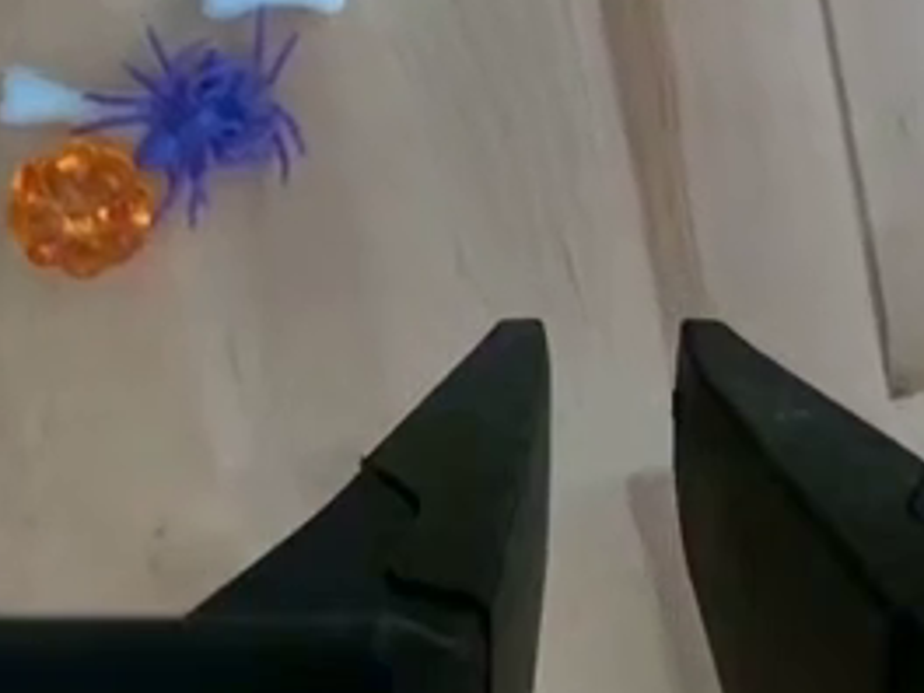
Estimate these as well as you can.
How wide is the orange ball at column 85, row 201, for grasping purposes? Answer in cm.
Measured across, the orange ball at column 85, row 201 comes to 2.3cm.

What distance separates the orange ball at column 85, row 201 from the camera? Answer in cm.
The estimated depth of the orange ball at column 85, row 201 from the camera is 18.9cm.

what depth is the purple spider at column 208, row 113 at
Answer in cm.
The depth of the purple spider at column 208, row 113 is 19.4cm.

